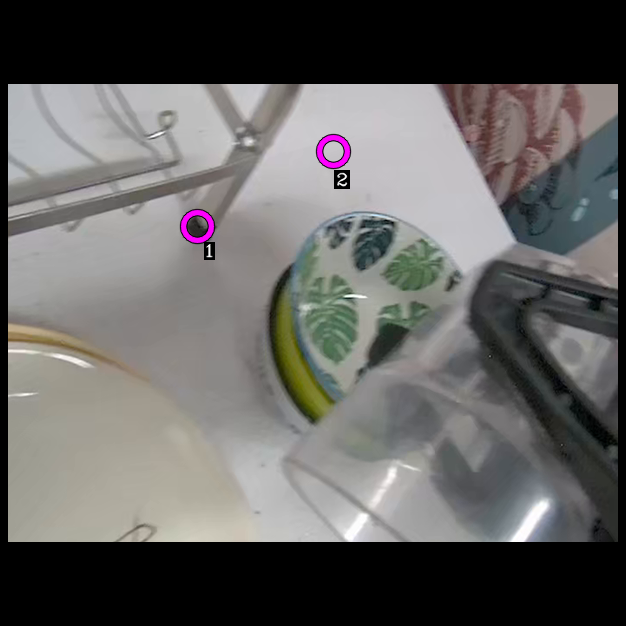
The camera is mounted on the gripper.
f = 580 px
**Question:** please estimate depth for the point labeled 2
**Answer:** 50.8 centimeters

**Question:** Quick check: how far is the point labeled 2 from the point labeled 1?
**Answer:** 17.7 centimeters

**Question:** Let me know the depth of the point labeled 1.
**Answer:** 37.5 centimeters

